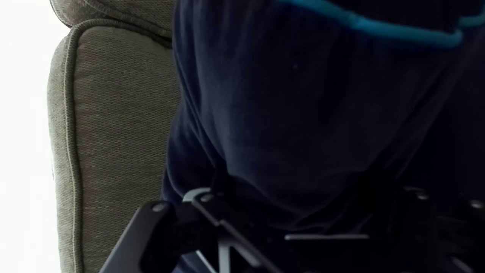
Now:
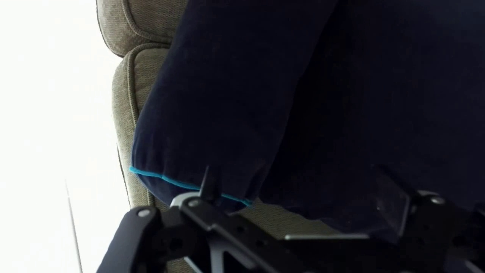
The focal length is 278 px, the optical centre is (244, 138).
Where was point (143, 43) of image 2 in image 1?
[96, 17]
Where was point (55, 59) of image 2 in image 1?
out of view
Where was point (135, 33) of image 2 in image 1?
[86, 2]
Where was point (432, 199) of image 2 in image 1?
on the gripper
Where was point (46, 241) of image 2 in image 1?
out of view
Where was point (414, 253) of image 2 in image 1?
on the gripper
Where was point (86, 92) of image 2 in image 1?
[30, 63]
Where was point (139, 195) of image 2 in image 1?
[64, 209]
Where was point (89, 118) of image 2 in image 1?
[30, 95]
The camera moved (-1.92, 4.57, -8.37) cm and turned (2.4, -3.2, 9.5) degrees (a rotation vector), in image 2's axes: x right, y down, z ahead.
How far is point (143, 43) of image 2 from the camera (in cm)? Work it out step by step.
Same point in image 1: (96, 17)
Lens distortion: small
With the camera's turn undone = (96, 17) rotated by (-2.4, 3.2, -9.5) degrees = (101, 57)
Parallax in x = 101 − 143 = -42 px
Pixels from centre = 101 − 244 = -143 px
Depth = (focal length × move right − pixels from centre × move ahead) ÷ parallax = (278 × (-1.92) − (-143) × (-8.37)) ÷ (-42) = (-533.76 − 1196.91) ÷ (-42) = -1730.67 ÷ (-42) = 41.2 cm
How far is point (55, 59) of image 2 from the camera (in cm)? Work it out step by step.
Same point in image 1: out of view, so can't triangulate
Depth ≈ 55.2 cm
